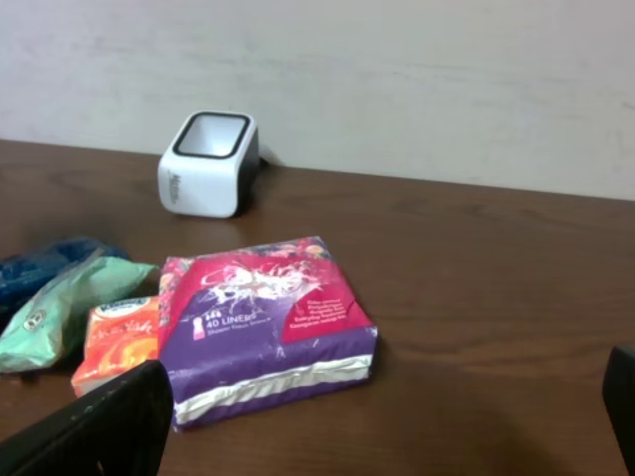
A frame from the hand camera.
The distance separating the green packet located at (42, 335) from the fingertips is 26.1 cm.
Relative to the end effector, the small white scanner located at (211, 159) falls on the left.
The small white scanner located at (211, 159) has a depth from the camera of 46.2 cm.
